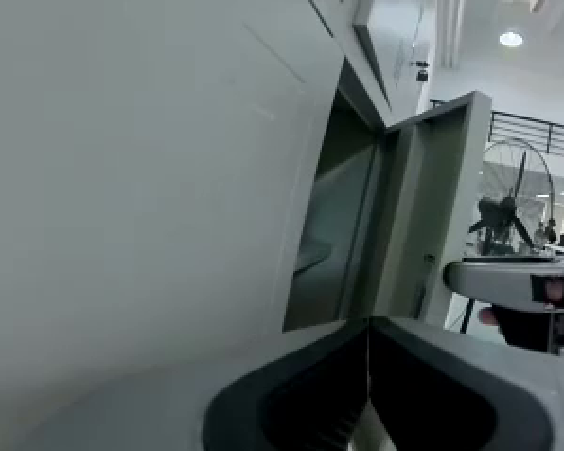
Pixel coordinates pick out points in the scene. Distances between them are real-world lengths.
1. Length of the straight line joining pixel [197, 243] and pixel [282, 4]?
12.8 cm.
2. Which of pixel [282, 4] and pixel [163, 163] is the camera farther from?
Pixel [282, 4].
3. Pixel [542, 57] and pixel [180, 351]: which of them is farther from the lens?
Pixel [542, 57].
